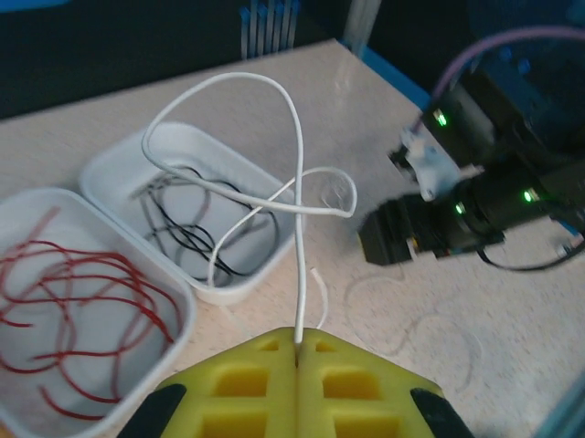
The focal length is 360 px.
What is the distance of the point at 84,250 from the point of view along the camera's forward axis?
16.02 inches

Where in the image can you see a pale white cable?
(297, 229)

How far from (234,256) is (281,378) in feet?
1.216

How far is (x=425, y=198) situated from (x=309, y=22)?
21.36 inches

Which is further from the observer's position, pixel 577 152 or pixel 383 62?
pixel 383 62

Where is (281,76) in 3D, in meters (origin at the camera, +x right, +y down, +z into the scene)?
(-0.021, -0.270, 0.672)

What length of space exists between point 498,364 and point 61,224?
1.734ft

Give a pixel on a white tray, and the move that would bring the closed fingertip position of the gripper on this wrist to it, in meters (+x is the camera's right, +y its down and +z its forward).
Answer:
(120, 164), offset (-0.215, -0.101, 0.346)

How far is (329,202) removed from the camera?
509 mm

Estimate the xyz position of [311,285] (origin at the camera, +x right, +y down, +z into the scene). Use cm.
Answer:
(2.3, 8.0, 42.9)

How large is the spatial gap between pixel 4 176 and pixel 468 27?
2.460 feet

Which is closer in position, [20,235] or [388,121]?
[20,235]

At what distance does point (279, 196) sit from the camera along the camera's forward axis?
439 millimetres

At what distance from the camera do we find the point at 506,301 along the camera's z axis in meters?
0.454

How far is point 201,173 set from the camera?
0.496 m

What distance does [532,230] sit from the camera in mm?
533

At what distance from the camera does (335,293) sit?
0.427 meters

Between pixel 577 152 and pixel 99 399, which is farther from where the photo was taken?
pixel 99 399

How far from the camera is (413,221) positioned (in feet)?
1.075
